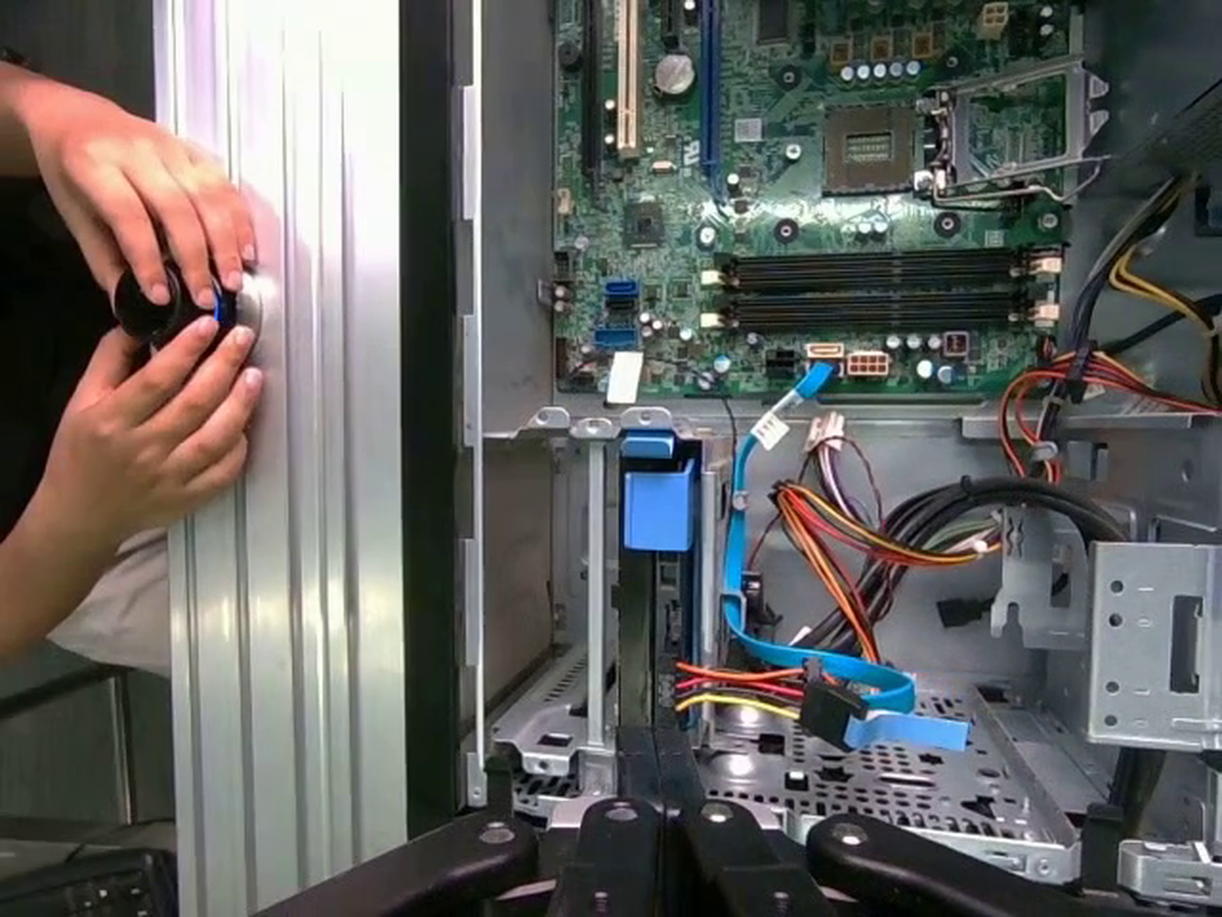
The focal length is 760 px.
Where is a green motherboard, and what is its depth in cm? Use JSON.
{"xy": [753, 230], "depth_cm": 37.8}
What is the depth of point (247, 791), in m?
0.487
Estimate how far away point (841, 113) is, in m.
0.364
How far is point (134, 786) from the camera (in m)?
1.436
